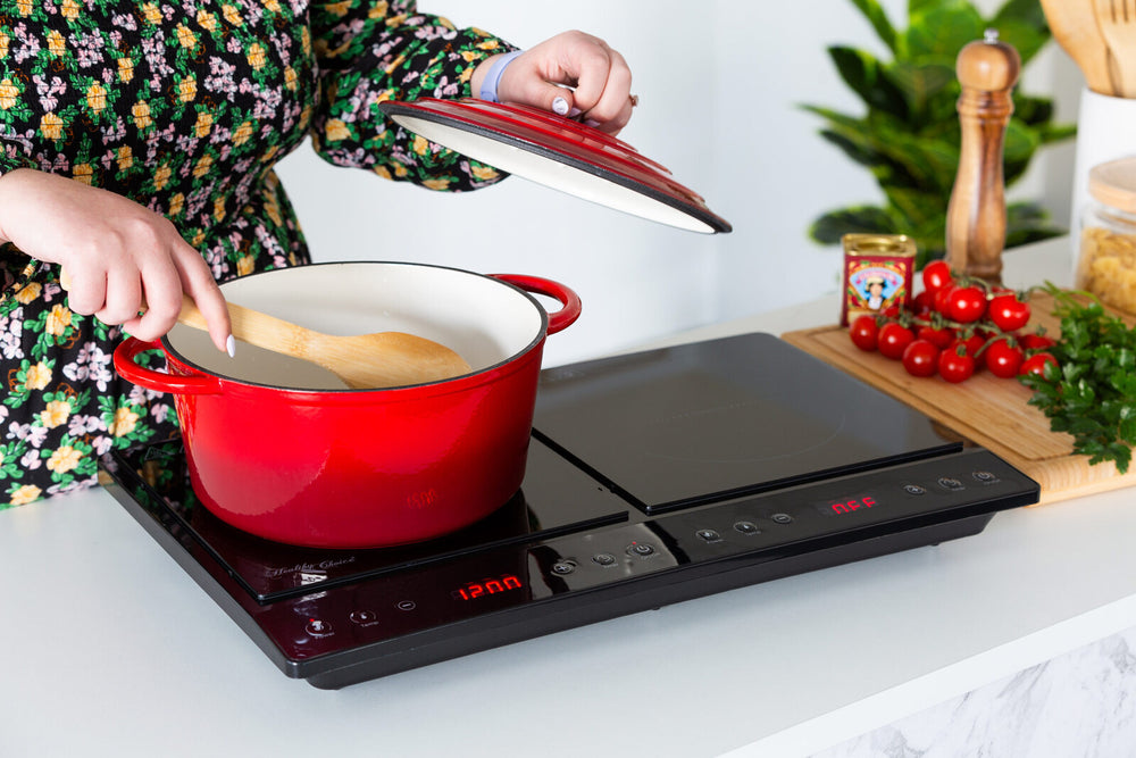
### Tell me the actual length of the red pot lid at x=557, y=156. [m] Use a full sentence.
The length of the red pot lid at x=557, y=156 is about 0.225 m.

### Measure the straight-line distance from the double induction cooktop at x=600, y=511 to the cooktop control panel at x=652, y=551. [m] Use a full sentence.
The 3D distance between the double induction cooktop at x=600, y=511 and the cooktop control panel at x=652, y=551 comes to 0.062 m.

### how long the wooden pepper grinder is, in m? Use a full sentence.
Based on the photo, the length of the wooden pepper grinder is estimated at 0.234 m.

